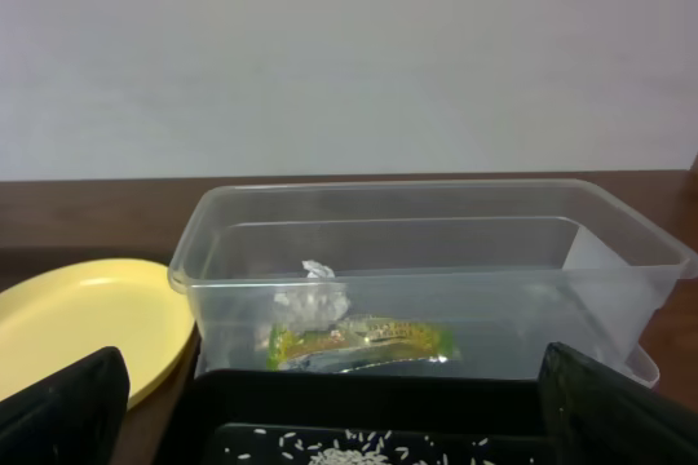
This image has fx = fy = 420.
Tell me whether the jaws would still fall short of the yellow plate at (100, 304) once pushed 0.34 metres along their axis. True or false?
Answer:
False
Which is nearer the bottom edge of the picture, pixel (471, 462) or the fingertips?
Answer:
Pixel (471, 462)
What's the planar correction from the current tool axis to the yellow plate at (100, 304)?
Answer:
0.200 metres to the left and 0.141 metres down
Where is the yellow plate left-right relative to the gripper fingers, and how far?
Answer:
0.200 metres to the left
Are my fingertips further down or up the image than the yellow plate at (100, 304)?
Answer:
Down
